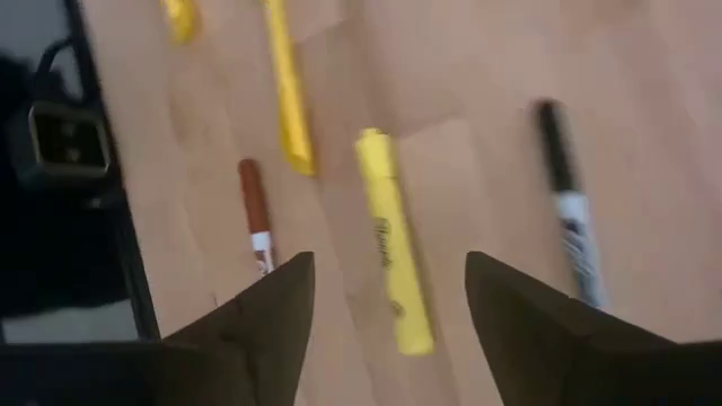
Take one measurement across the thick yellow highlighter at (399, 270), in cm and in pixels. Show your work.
Real size: about 12.2 cm
Opposite edges: (370, 127), (418, 356)
Size in pixels = sqrt((418 - 370)^2 + (356 - 127)^2) = 234 px
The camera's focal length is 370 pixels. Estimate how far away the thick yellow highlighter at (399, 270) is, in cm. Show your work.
Distance from the camera = focal length * real size / size in pixels = 370 * 12.2 / 234 = 19.3 cm
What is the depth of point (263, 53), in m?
0.23
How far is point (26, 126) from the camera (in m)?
0.23
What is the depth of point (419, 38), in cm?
20.0
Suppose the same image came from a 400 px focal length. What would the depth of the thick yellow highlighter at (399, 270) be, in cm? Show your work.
Distance from the camera = focal length * real size / size in pixels = 400 * 12.2 / 234 = 20.9 cm
